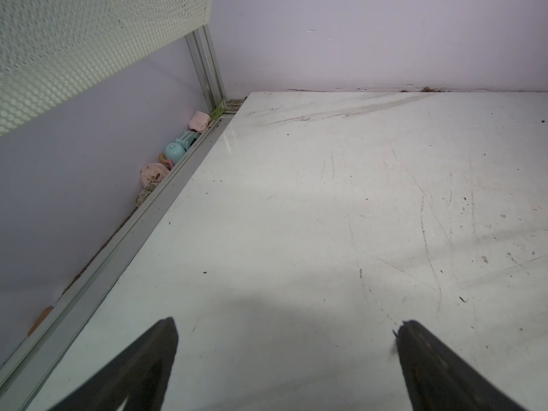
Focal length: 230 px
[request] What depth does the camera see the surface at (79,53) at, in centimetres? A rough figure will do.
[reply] 14
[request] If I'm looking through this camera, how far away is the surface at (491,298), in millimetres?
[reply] 150
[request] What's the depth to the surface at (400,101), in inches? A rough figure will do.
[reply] 13
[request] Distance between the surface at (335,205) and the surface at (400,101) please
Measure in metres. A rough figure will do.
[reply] 0.23
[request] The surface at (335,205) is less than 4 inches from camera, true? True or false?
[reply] false
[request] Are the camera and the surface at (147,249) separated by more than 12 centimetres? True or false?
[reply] true
